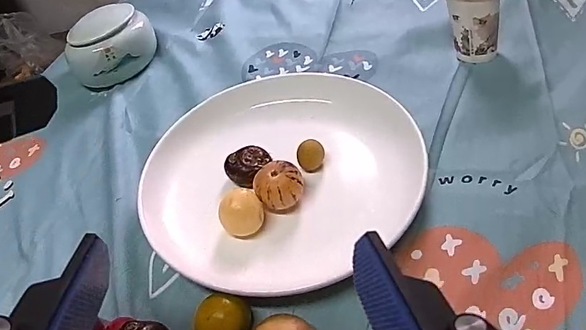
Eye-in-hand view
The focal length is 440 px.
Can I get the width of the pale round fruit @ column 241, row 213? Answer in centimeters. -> roughly 3.8 centimeters
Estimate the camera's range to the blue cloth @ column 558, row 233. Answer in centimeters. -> It's roughly 26.8 centimeters from the lens.
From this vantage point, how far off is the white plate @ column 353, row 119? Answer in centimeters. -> Approximately 41.7 centimeters.
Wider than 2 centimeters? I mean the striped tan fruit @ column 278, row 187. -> yes
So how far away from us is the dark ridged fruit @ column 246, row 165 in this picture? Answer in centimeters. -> 39.0 centimeters or so.
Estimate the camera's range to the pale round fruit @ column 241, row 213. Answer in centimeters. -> It's about 34.2 centimeters away.
